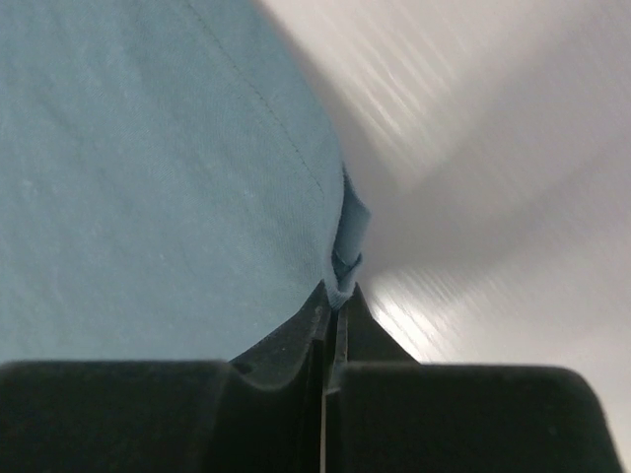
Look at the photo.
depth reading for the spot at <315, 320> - 10.1 centimeters
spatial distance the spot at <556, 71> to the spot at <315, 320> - 10.4 centimeters
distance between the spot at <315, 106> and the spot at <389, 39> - 3.2 centimeters
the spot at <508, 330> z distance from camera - 15.2 centimeters
